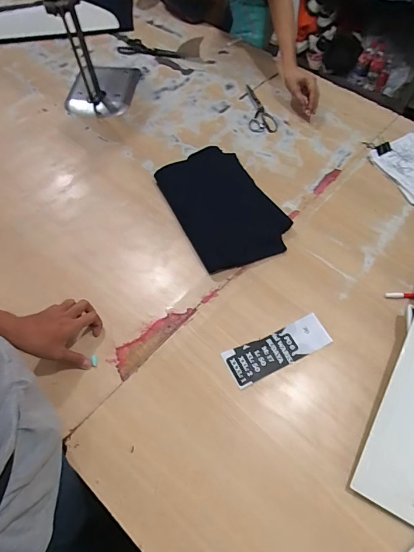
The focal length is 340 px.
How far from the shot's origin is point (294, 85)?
0.988 meters

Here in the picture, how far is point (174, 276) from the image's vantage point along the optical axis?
760mm

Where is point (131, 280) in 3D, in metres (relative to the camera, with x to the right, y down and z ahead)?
(-0.162, 0.011, 0.760)

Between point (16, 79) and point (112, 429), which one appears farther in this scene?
point (16, 79)

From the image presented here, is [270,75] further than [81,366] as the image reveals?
Yes

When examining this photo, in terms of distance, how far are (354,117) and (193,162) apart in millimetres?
558

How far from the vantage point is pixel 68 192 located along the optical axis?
35.64 inches

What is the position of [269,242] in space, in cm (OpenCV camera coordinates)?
(14.6, -7.6, 79.4)

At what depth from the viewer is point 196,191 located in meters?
0.869

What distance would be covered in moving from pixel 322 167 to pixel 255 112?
11.59 inches

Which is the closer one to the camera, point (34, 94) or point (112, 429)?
point (112, 429)

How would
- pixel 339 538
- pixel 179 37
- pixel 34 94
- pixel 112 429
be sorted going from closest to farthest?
pixel 339 538
pixel 112 429
pixel 34 94
pixel 179 37

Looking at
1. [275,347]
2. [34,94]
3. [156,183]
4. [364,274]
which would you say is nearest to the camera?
[275,347]

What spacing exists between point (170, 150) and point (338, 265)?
55.5 centimetres

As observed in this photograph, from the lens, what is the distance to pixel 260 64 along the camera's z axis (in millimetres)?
1217

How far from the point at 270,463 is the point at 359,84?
6.982ft

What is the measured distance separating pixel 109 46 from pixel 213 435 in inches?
52.39

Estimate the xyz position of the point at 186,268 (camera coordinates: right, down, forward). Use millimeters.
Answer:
(-44, -15, 771)

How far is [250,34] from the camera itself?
236.5 centimetres

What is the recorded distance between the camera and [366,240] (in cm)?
78.3

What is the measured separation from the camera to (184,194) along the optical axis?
0.872m

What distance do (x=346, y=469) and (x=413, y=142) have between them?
0.833m

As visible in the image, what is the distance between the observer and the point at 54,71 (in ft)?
4.004
